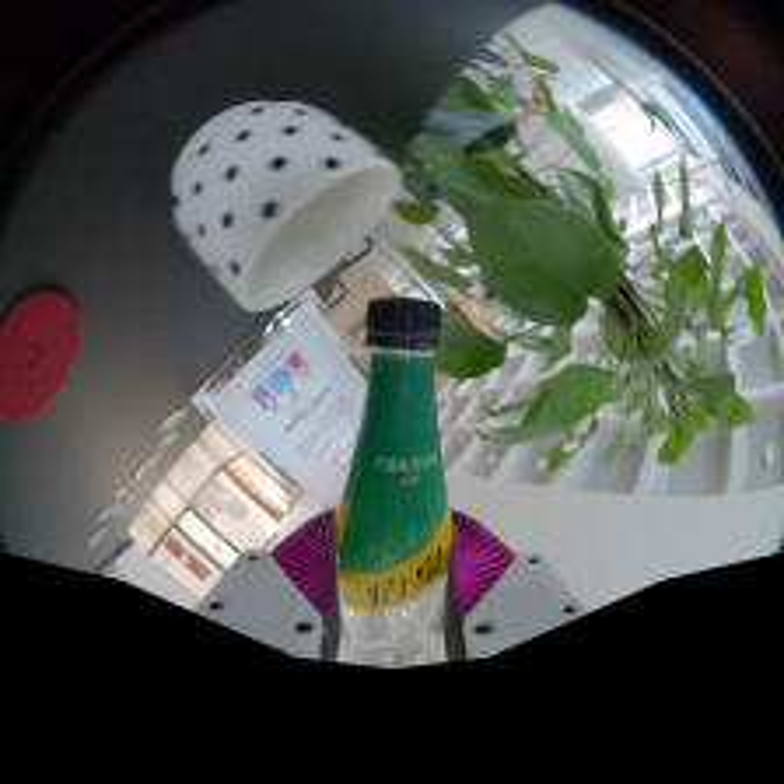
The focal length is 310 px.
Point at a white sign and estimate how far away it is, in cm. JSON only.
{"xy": [299, 397], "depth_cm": 45.7}
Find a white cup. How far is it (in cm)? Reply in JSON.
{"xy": [267, 197], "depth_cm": 7.4}
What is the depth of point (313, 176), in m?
0.073
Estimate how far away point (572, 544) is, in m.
2.106
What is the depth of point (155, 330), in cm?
17.9
